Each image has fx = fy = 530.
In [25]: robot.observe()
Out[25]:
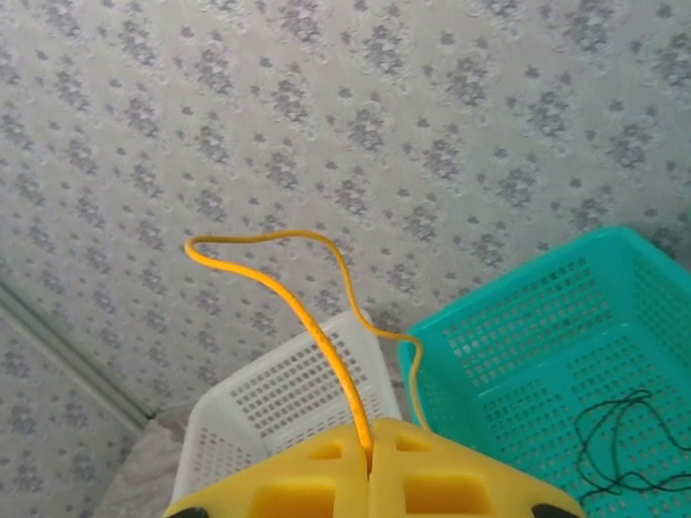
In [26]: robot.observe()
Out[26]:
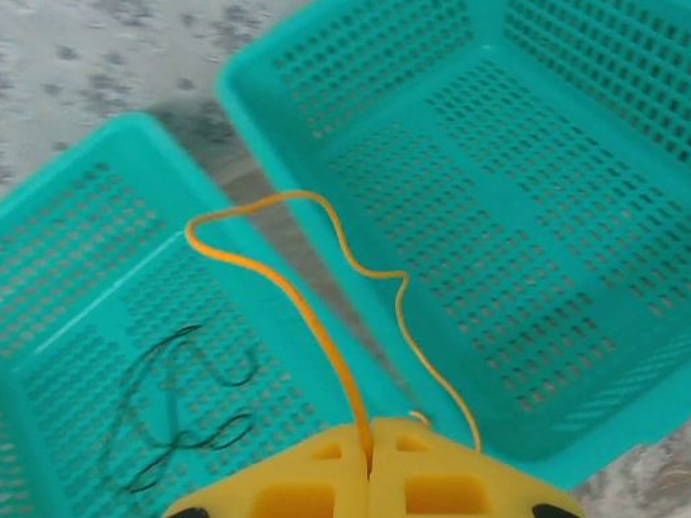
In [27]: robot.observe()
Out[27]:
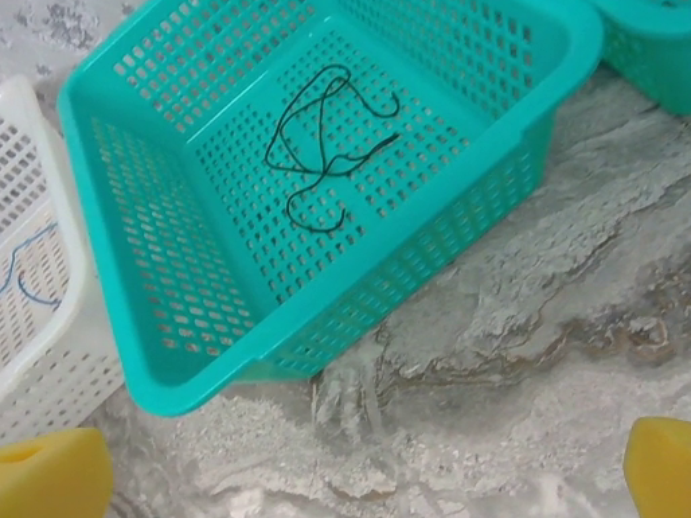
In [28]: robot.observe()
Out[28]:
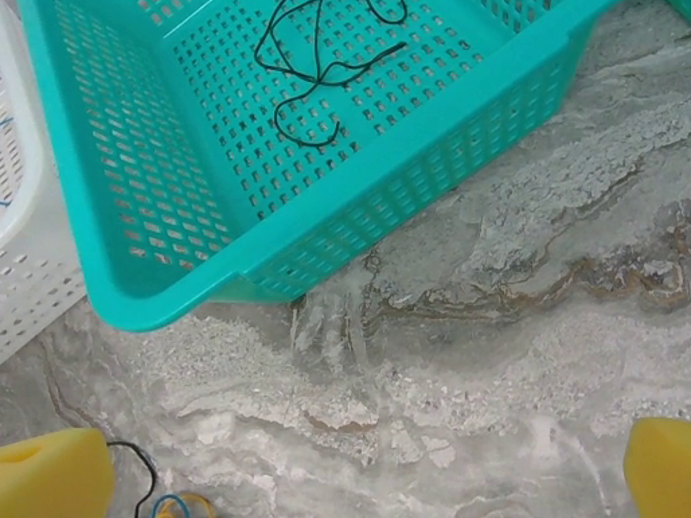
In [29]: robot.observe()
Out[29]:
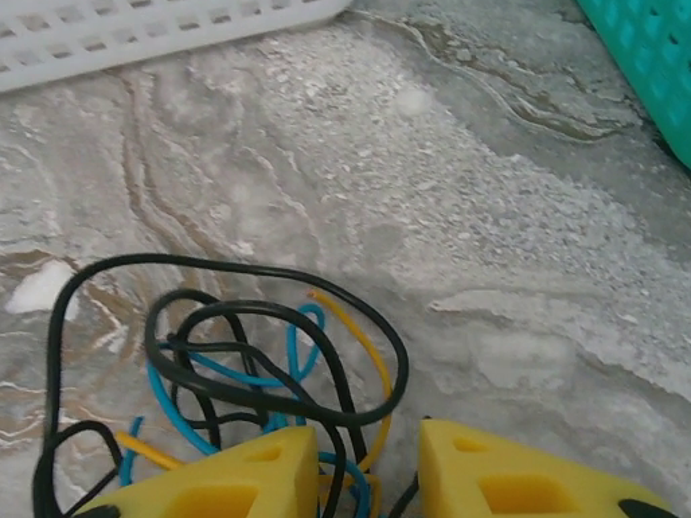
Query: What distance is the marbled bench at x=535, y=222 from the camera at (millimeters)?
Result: 150mm
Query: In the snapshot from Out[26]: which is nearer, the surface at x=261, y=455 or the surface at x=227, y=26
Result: the surface at x=261, y=455
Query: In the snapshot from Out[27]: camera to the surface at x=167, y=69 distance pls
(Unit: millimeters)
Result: 452mm
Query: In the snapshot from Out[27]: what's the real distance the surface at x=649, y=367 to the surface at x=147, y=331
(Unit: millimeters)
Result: 240mm
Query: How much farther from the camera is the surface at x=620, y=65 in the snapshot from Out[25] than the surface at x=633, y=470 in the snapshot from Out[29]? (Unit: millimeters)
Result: 347mm
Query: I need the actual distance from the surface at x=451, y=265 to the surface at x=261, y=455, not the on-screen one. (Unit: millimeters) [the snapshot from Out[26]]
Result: 179mm
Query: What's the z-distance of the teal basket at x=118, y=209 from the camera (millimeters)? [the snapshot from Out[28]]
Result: 246mm
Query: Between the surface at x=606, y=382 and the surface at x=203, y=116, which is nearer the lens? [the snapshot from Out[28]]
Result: the surface at x=606, y=382
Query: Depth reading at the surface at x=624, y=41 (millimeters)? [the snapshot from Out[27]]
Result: 254mm
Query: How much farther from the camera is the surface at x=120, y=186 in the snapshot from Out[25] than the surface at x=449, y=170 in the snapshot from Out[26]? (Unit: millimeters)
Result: 278mm
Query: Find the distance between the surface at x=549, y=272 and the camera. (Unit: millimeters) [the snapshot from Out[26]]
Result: 343mm
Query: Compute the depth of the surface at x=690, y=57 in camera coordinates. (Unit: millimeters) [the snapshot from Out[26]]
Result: 301mm
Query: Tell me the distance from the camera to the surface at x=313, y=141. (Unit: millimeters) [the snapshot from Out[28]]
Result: 330mm
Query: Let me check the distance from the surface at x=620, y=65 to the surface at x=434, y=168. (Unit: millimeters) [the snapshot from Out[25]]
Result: 201mm
